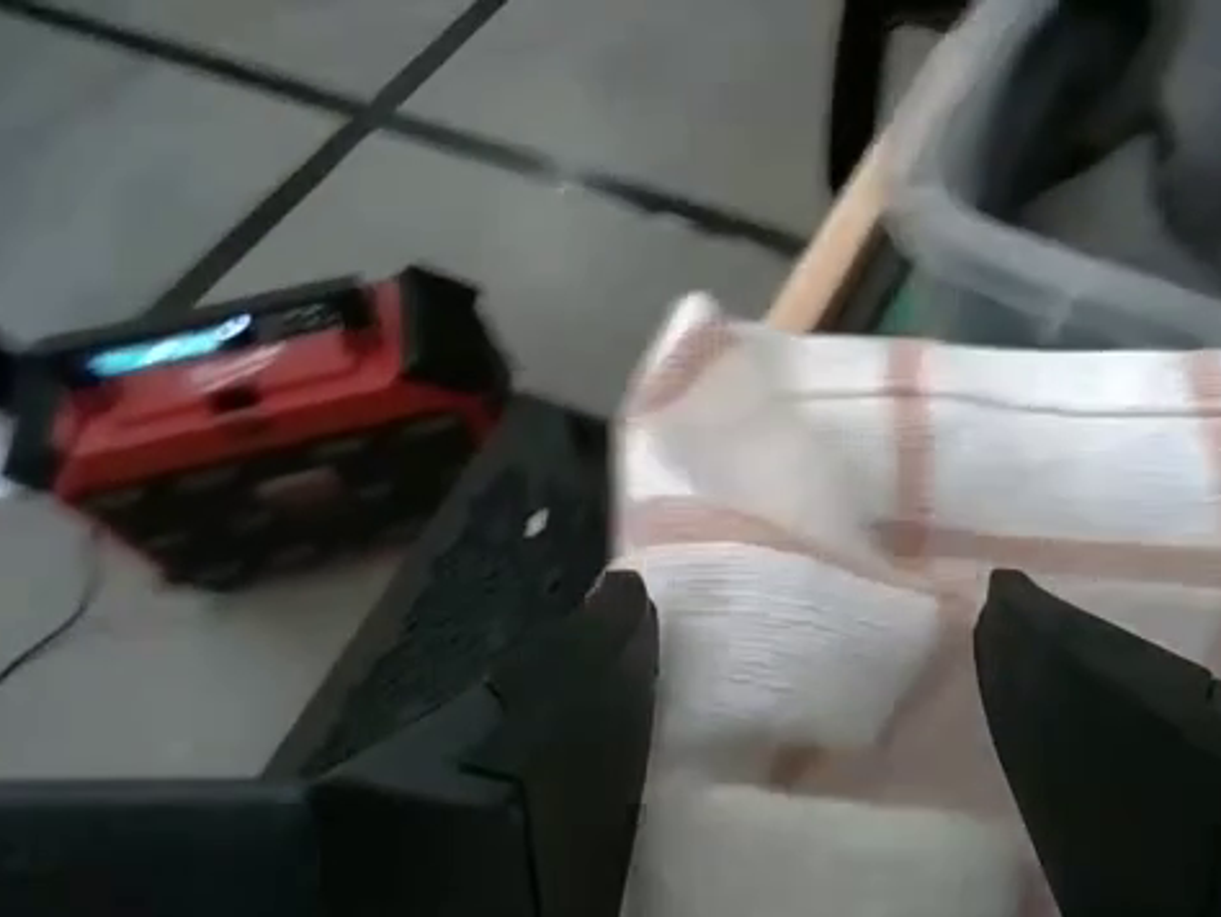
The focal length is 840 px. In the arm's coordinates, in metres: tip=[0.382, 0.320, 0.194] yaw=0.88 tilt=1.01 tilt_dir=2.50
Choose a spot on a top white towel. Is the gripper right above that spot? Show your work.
Top white towel: at (1065, 490)
Where the gripper would land: (814, 628)
Offset right in the picture: about 0.046 m
Offset up in the picture: about 0.034 m
Picture right, in the arm's axes = (cos(yaw), sin(yaw)) = (cos(0.88), sin(0.88)) = (0.637, 0.771)
Picture up, in the arm's axes = (-sin(yaw), cos(yaw)) = (-0.771, 0.637)
Move = offset right * picture right + offset up * picture up = 0.046 * (0.637, 0.771) + 0.034 * (-0.771, 0.637) = (0.003, 0.057) m
Target = tip + move = (0.382, 0.320) + (0.003, 0.057) = (0.385, 0.377) m
Distance to move = sqrt(0.003^2 + 0.057^2) = 0.057 m
Lined up (within 0.02 m)? 0.057 >= 0.02, so no
